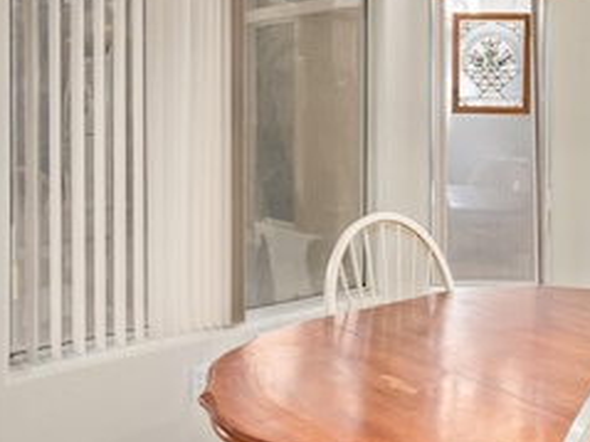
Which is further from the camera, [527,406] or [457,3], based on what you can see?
[457,3]

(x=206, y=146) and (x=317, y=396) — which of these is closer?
(x=317, y=396)

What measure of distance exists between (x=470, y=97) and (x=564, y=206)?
645 mm

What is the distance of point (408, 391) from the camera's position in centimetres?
177

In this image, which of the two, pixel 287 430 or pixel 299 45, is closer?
pixel 287 430

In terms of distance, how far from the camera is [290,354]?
6.64 ft

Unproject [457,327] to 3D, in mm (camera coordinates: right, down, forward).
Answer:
(474, 301, 2232)

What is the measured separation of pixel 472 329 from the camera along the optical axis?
2.21 metres

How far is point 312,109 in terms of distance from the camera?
332 cm

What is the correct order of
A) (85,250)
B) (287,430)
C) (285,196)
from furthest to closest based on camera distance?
1. (285,196)
2. (85,250)
3. (287,430)

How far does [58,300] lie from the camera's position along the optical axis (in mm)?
2777

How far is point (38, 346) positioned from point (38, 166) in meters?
0.60

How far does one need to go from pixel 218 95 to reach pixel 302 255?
82cm

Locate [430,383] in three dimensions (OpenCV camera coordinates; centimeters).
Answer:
(32, 37, 181)

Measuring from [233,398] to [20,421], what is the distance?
1.22m

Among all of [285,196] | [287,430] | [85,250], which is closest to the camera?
[287,430]

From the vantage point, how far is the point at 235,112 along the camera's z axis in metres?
3.04

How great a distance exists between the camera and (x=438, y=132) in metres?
3.45

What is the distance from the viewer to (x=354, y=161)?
3459mm

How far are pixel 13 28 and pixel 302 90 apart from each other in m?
1.16

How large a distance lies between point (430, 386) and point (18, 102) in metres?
1.65

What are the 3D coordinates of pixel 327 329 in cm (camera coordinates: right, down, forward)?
(10, 29, 222)

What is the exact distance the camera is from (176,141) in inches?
116
